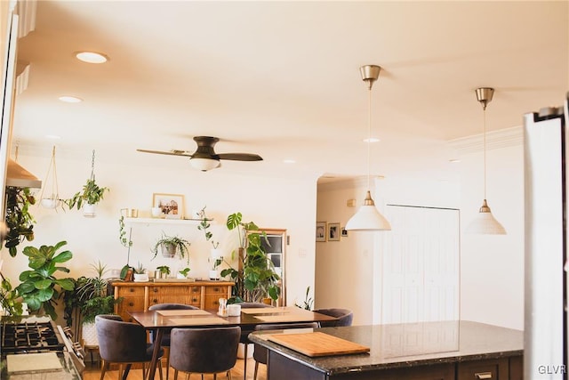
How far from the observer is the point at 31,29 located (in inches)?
98.3

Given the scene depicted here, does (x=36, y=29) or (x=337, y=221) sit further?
(x=337, y=221)

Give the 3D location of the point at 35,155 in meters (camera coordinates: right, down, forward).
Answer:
(-2.95, -0.41, 6.55)

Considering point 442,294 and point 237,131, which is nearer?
point 237,131

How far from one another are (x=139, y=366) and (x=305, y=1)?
213 inches

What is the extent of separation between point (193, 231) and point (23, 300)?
2212mm

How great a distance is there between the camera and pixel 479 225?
3.45 m

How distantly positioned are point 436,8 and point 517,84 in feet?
4.28

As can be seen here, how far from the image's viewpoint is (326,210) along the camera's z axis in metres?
9.50

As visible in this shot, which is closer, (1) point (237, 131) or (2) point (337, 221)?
(1) point (237, 131)

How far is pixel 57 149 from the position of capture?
21.0 ft

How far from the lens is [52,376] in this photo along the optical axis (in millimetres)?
2264

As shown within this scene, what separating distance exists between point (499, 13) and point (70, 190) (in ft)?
18.7

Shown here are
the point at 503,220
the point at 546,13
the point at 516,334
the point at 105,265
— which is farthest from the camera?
the point at 105,265

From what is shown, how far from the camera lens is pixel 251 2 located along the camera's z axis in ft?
7.55

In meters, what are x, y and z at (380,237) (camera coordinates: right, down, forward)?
(1.45, 0.72, 8.42)

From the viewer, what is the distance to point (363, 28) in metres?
2.56

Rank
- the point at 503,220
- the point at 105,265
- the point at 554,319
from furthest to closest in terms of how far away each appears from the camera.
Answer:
the point at 105,265 → the point at 503,220 → the point at 554,319

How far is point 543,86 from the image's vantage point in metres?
3.38

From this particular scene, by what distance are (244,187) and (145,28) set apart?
5227mm

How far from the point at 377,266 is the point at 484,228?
4993mm

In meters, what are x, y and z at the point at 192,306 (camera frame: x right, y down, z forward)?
(-1.04, 1.31, 6.24)

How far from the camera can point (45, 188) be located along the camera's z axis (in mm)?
6695
